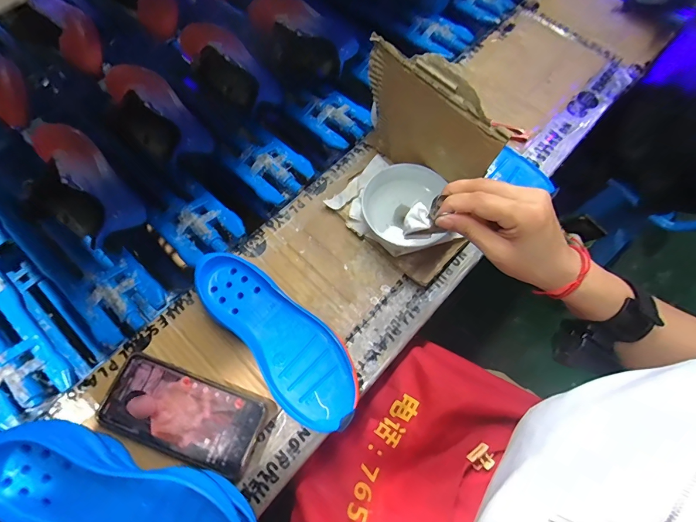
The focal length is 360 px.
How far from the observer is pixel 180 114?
531mm

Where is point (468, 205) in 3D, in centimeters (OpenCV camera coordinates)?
(10.2, -4.7, 30.3)

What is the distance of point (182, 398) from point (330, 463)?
193 millimetres

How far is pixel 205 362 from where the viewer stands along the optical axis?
405 mm

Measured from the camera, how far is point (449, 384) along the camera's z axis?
437 millimetres

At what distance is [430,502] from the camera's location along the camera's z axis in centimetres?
40.4

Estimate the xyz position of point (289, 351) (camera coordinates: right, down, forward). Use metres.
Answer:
(-0.064, 0.100, 0.396)

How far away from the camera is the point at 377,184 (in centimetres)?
43.8

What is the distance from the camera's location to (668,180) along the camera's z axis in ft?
2.211

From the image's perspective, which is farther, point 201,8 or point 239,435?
point 201,8

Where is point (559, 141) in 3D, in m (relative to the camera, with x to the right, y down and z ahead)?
(0.316, -0.179, 0.534)

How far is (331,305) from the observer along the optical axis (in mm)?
434

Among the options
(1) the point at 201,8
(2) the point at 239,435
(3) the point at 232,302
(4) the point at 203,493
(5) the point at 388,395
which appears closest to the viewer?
(4) the point at 203,493

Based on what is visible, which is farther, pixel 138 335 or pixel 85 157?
pixel 85 157

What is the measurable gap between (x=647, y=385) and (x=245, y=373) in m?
0.359

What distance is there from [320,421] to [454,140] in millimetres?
319

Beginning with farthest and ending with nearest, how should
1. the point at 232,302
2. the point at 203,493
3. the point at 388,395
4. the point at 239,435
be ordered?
1. the point at 388,395
2. the point at 232,302
3. the point at 239,435
4. the point at 203,493

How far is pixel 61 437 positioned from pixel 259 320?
19.5 cm

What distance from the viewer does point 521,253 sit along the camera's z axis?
0.296 m

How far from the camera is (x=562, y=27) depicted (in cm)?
60.7

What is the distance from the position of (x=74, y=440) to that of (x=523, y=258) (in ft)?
1.373

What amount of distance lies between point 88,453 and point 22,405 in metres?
0.189
